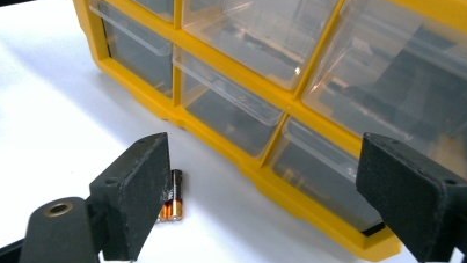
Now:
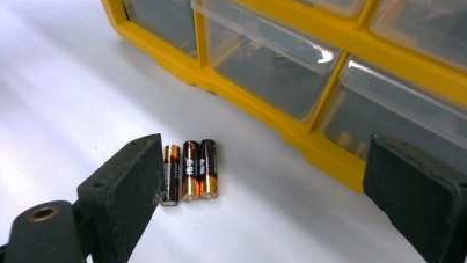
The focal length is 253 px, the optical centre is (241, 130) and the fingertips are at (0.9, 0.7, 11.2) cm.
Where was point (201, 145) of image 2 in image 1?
[170, 174]
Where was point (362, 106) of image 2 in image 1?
[299, 151]
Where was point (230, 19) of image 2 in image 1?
[202, 76]
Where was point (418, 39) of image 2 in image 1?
[332, 112]
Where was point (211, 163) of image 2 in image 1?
[178, 190]
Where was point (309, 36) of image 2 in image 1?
[261, 98]
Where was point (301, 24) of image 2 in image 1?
[255, 89]
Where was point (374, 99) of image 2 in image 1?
[305, 148]
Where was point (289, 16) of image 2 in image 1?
[246, 82]
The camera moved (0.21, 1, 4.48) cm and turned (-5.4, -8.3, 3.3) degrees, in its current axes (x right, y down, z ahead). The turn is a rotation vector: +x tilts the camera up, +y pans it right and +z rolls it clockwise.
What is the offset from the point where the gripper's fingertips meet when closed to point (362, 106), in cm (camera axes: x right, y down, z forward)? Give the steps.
Same point in image 1: (299, 151)
Lens distortion: small
Corrected for the turn = (299, 151) rotated by (5.4, 8.3, -3.3) degrees = (339, 123)
Shift in x = 339 - 362 = -23 px
Pixels from centre = 339 - 241 = 98 px
Depth = (focal length * move right - pixels from centre * move ahead) / shift = (253 * 0.21 - 98 * 4.48) / (-23) = (53.13 - 439.04) / (-23) = -385.91 / (-23) = 16.8 cm
Right of the camera = (x - centre x) * depth / focal length = (362 - 241) * 16.8 / 253 = 8.0 cm
Down from the camera = (y - centre y) * depth / focal length = (106 - 130) * 16.8 / 253 = -1.6 cm
Offset = (right, down, depth) - fingertips = (8.0, -1.6, 16.8) - (0.9, 0.7, 11.2) = (7.1, -2.3, 5.6) cm
Is that point where the fingertips would close? no
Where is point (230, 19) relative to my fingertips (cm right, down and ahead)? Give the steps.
Same point in image 1: (202, 76)
Lens distortion: small
Corrected for the turn = (202, 76) rotated by (5.4, 8.3, -3.3) degrees = (235, 53)
Shift in y = 53 - 19 = 34 px
Pixels from centre = 53 - 130 = -77 px
Depth = (focal length * move down - pixels from centre * move ahead) / shift = (253 * 1 - (-77) * 4.48) / 34 = (253 - (-344.96)) / 34 = 597.96 / 34 = 17.6 cm
Right of the camera = (x - centre x) * depth / focal length = (230 - 241) * 17.6 / 253 = -0.8 cm
Down from the camera = (y - centre y) * depth / focal length = (19 - 130) * 17.6 / 253 = -7.7 cm
Offset = (right, down, depth) - fingertips = (-0.8, -7.7, 17.6) - (0.9, 0.7, 11.2) = (-1.7, -8.4, 6.4) cm
Is that point where the fingertips would close? no
